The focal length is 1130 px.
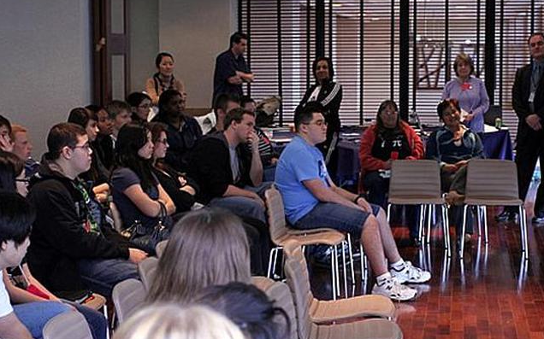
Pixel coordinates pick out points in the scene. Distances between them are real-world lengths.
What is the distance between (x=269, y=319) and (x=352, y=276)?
683cm

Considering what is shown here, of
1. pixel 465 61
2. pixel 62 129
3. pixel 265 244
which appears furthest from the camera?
pixel 465 61

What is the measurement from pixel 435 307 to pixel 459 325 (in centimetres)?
54

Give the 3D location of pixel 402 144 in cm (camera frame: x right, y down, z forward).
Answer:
(118, -22, 1023)

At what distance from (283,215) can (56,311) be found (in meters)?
3.07

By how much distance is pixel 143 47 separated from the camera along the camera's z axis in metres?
18.2

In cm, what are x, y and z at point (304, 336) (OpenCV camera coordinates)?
(14, 72, 490)

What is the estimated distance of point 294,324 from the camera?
186 inches

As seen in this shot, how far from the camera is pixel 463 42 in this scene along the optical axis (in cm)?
1746

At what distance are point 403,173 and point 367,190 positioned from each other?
0.61 m

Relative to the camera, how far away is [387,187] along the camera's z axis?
1021 cm

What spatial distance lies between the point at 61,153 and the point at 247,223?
2.15 metres

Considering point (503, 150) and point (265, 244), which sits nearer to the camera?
point (265, 244)

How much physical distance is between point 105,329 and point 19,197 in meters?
1.05

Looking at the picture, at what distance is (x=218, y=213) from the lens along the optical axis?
380 centimetres

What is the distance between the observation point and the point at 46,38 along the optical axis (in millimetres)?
10240

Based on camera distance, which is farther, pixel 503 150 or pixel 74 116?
pixel 503 150

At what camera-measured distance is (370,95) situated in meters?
18.0

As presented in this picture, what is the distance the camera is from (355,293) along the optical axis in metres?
8.36

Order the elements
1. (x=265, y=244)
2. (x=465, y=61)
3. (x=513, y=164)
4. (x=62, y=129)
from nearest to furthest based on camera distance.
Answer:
1. (x=62, y=129)
2. (x=265, y=244)
3. (x=513, y=164)
4. (x=465, y=61)

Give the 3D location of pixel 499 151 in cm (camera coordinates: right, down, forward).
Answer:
(244, -19, 1212)

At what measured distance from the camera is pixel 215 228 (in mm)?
3680

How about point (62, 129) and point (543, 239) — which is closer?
point (62, 129)
